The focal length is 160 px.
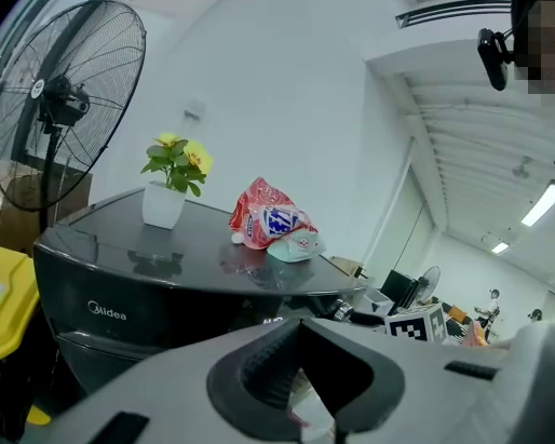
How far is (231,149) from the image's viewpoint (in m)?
0.832

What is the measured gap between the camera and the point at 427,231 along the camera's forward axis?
3.119 m

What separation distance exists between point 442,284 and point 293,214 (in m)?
4.986

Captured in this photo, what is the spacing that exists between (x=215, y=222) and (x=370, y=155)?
1.447 metres

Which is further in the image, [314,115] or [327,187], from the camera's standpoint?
[327,187]

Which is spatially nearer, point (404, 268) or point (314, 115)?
point (314, 115)

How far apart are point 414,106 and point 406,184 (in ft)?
3.759

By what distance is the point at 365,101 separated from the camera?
3.568ft

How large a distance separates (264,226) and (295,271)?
112 millimetres

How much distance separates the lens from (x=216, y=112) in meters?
0.741

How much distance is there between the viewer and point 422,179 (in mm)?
2142

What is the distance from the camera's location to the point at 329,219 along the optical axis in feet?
4.206

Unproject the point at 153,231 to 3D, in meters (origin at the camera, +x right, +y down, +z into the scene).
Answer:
(-0.197, 0.011, 0.231)

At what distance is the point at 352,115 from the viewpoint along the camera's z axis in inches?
42.33

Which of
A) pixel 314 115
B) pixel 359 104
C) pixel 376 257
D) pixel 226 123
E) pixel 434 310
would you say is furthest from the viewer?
pixel 376 257

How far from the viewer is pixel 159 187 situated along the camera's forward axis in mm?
229

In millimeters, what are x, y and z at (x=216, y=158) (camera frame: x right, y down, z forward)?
(-317, -331, 813)

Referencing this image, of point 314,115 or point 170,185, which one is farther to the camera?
point 314,115

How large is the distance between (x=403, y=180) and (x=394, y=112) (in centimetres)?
78.9

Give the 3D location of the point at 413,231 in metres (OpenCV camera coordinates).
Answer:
(2.709, 0.140, 2.634)

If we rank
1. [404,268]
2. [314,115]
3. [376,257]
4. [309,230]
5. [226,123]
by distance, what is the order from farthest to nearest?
[404,268] → [376,257] → [314,115] → [226,123] → [309,230]

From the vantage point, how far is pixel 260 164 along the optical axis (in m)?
0.923

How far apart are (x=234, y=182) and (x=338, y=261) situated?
1184 mm
